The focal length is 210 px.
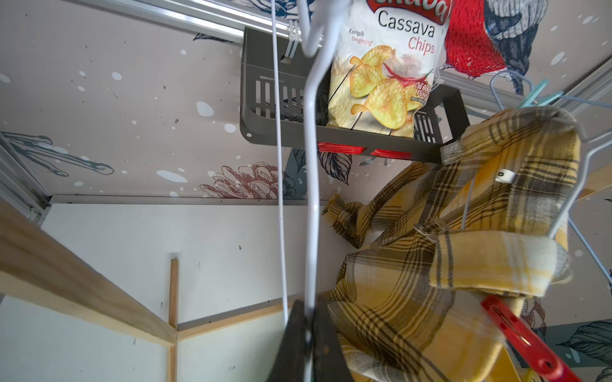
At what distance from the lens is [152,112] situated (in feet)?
1.335

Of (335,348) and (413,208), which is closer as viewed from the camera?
(335,348)

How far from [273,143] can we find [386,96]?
16.9cm

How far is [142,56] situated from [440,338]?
50.1 cm

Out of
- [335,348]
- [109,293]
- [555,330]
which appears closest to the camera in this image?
[335,348]

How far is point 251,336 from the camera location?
43.2 cm

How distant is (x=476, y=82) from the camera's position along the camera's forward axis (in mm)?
436

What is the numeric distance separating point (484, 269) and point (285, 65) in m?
0.331

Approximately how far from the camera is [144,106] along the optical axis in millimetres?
394

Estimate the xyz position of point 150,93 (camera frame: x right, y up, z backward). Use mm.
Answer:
(-273, 154, -380)

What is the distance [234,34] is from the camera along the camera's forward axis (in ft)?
0.936

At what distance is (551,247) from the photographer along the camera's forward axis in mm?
146

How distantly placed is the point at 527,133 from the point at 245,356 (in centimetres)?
54.5

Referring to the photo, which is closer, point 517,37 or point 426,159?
point 426,159

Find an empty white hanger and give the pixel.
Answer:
(311, 166)

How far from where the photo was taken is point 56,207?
1.503ft

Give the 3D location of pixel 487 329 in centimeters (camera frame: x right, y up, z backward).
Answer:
(12.5, -9.1, -14.7)

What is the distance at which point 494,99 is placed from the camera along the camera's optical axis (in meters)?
0.456
